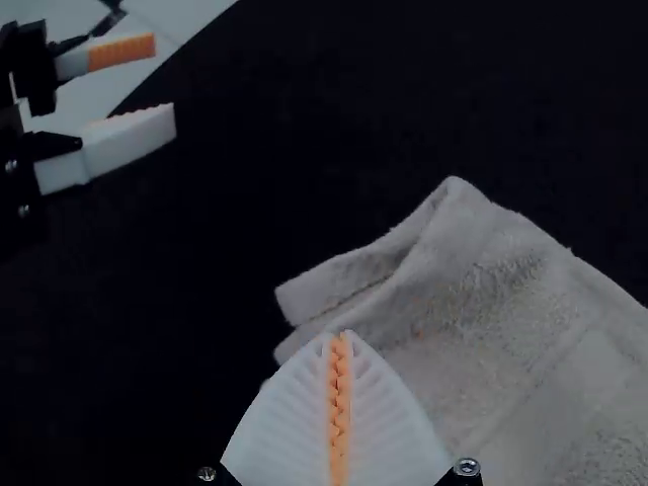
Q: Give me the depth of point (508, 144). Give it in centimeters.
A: 25 cm
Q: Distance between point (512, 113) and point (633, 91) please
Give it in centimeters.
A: 7 cm
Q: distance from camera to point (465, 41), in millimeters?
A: 295 mm
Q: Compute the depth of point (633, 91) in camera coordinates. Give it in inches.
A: 9 in
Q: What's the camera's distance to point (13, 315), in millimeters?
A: 344 mm
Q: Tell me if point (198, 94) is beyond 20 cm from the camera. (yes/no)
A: Yes
